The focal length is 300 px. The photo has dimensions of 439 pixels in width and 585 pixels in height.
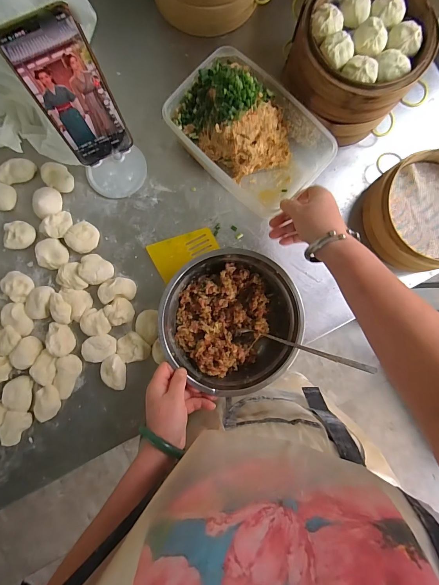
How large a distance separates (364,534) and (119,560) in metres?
0.171

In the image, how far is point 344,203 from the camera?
19.88 inches

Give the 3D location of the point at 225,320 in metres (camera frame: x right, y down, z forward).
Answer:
(0.008, 0.042, 0.458)

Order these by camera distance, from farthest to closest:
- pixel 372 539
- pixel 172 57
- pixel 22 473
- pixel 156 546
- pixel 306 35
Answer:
pixel 172 57 > pixel 22 473 > pixel 306 35 > pixel 156 546 > pixel 372 539

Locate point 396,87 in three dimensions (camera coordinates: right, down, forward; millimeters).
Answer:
(226, -263, 391)

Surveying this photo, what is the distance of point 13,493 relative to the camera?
45.2 cm

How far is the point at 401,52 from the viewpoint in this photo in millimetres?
390

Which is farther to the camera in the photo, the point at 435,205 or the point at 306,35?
the point at 435,205

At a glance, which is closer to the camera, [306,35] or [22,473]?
[306,35]

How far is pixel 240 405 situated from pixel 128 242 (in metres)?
0.310

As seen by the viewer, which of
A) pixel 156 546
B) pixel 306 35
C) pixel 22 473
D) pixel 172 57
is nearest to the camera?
pixel 156 546

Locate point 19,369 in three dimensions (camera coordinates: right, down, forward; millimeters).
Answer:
(-304, 116, 454)

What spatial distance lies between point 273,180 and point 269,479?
41.8cm

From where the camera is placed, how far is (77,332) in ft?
1.552

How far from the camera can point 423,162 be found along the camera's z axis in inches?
18.88

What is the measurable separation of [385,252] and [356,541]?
0.402m

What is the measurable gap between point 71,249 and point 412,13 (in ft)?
1.903

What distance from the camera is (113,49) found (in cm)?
51.5

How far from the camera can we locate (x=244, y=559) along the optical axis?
7.67 inches

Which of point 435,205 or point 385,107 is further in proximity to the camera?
point 435,205

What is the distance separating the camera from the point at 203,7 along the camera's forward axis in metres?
0.465

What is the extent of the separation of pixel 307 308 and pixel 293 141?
269 mm

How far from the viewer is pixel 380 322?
1.030ft
